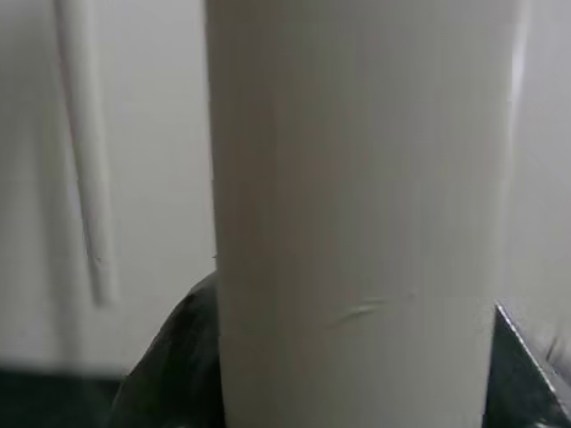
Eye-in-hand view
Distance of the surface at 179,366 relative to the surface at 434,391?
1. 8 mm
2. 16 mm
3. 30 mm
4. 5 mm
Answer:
3
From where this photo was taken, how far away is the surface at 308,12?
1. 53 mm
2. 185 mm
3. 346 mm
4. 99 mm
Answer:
1
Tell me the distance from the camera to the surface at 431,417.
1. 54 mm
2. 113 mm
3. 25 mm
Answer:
1
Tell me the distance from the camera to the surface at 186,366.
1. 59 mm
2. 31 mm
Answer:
1
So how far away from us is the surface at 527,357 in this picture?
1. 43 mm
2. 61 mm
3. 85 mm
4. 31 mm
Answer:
2
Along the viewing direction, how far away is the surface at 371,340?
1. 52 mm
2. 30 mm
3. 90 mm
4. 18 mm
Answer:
1
